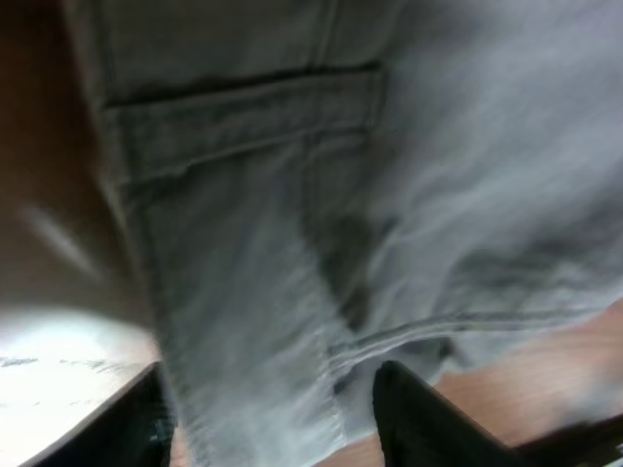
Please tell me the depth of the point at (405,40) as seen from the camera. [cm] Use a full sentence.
The distance between the lens and the point at (405,40) is 9.0 cm.
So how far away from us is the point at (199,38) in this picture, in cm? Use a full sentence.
The point at (199,38) is at a depth of 6.8 cm.
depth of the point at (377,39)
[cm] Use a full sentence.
The camera is separated from the point at (377,39) by 8.6 cm.
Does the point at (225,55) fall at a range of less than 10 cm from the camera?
Yes
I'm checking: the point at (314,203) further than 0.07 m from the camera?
Yes
